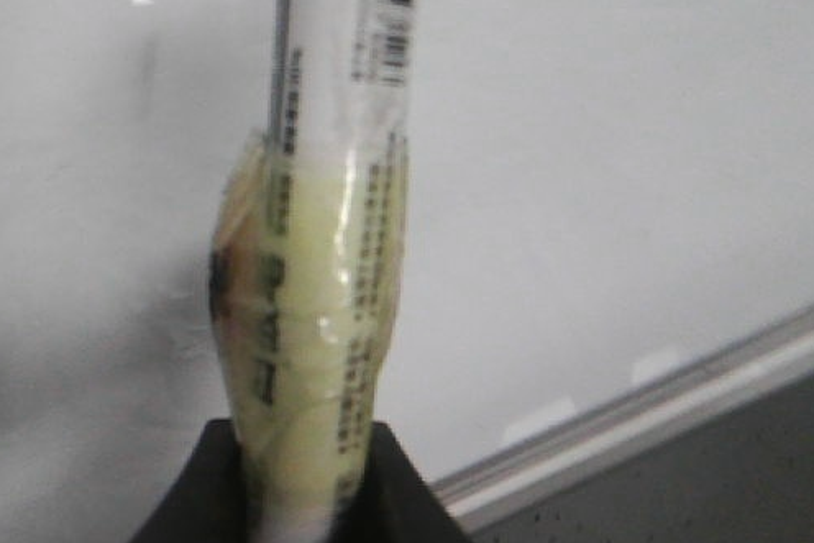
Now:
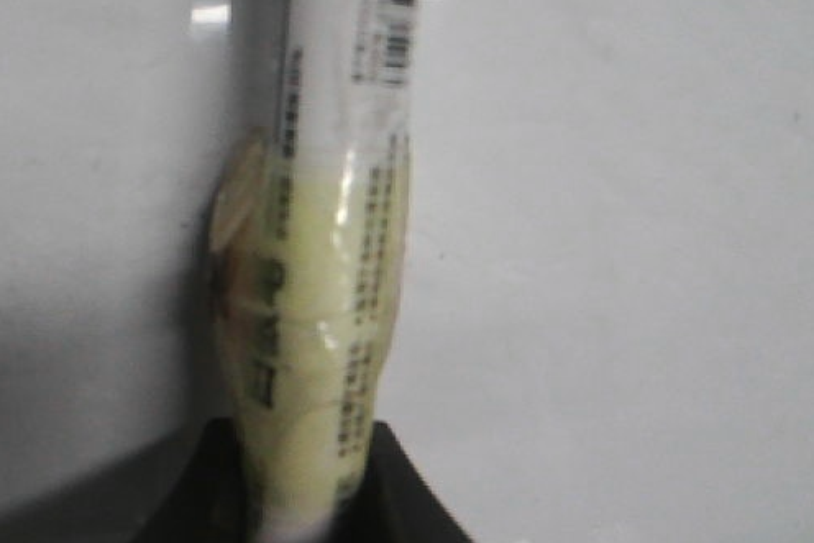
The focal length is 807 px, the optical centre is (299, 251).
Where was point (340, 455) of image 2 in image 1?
moved
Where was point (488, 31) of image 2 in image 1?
out of view
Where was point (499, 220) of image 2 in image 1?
hidden
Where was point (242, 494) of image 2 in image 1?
on the gripper
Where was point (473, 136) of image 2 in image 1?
[239, 61]
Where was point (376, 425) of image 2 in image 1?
on the gripper
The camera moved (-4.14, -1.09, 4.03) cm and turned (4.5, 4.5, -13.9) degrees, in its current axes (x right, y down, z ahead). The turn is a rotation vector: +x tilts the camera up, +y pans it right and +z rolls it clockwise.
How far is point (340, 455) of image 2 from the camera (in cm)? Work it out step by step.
Match in image 1: it moved, so can't triangulate
Depth by eye: about 9.3 cm
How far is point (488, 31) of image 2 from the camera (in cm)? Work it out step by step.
Match in image 1: out of view, so can't triangulate
Depth by eye: about 11.1 cm
